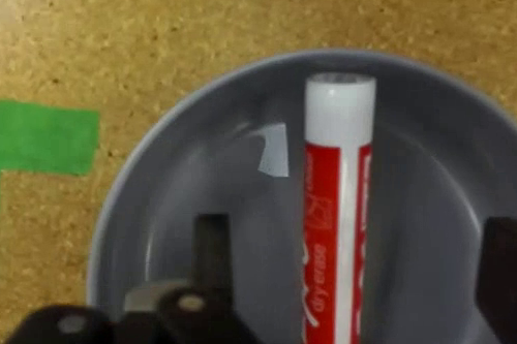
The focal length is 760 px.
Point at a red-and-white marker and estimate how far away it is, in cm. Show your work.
Location: (337, 238)
Endpoints: (303, 235), (365, 239)
Size in the image = √((365 − 303)² + (239 − 235)²) = 62 px
Physical size ≈ 1.6 cm
Distance = focal length × physical size / size in the image = 760 × 1.6 / 62 = 19.6 cm
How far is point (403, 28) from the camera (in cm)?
24.2
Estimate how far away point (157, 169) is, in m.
0.22
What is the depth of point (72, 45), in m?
0.25
